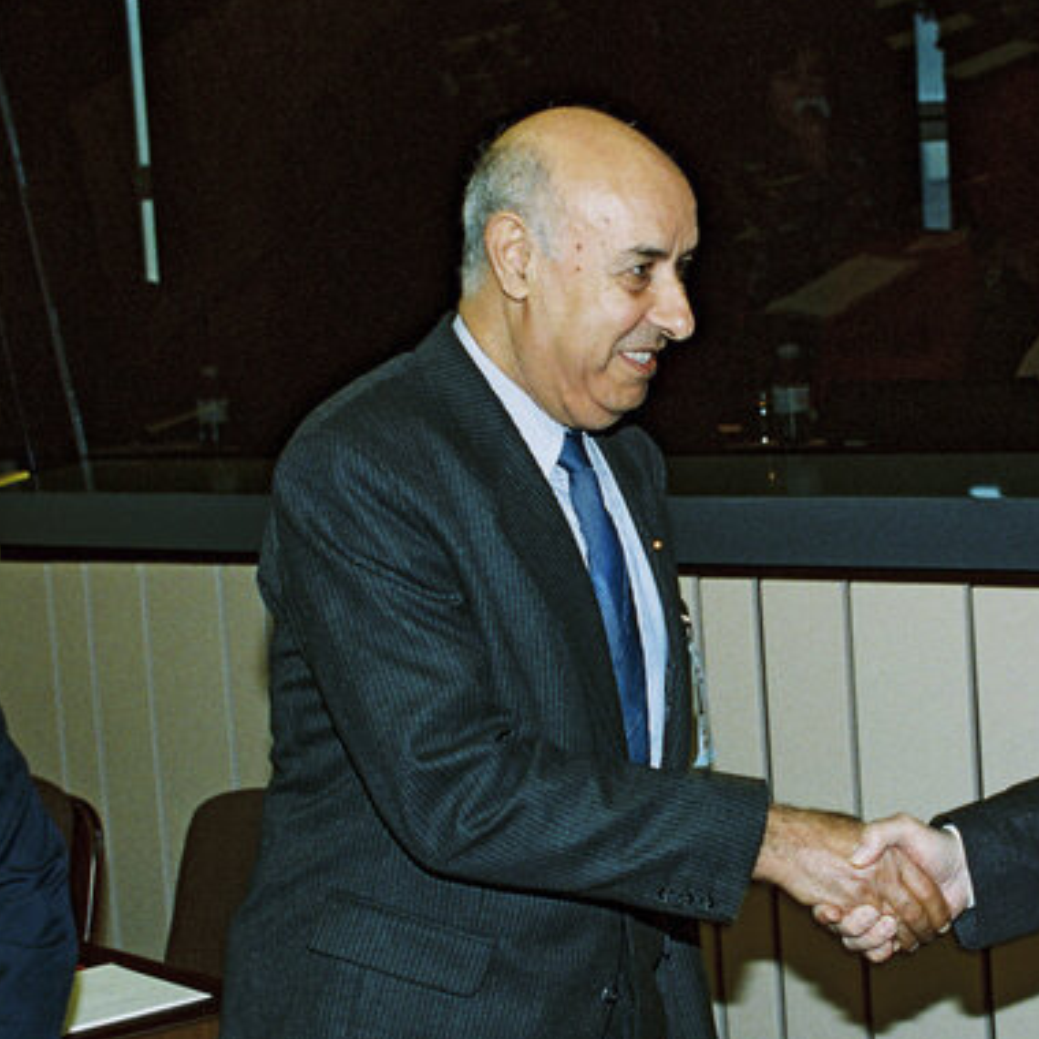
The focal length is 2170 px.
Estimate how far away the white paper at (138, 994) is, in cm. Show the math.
Edge pixels: (66, 1030), (212, 994)
True span ≈ 20.0 cm
Span in pixels = √((212 − 66)² + (1030 − 994)²) = 150 px
Distance = focal length × true span ÷ span in pixels = 2170 × 20.0 ÷ 150 = 289.3 cm
